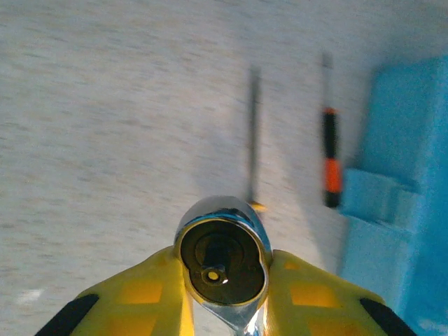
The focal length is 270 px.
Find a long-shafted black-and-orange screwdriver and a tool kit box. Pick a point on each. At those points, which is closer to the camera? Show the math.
Long-shafted black-and-orange screwdriver: pixel (333, 176), depth ≈ 26.0 cm
Tool kit box: pixel (394, 204), depth ≈ 23.3 cm
Compare the depths: 23.3 < 26.0
Answer: tool kit box
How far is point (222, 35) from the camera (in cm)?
20.7
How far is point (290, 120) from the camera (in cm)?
24.2
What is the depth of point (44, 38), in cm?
16.7
